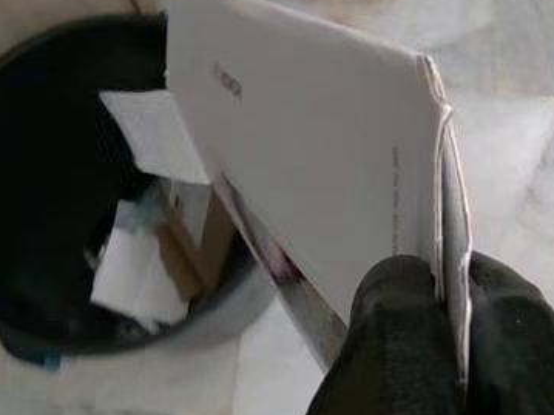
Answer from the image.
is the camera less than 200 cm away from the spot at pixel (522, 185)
yes
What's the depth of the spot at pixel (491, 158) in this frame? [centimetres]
78.6 cm, roughly.
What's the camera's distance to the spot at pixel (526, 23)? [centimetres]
Roughly 83.5 cm.
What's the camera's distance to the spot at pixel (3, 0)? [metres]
Roughly 0.589 m from the viewpoint.
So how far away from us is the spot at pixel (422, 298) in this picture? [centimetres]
Roughly 7.2 cm.
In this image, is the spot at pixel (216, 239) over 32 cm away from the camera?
yes
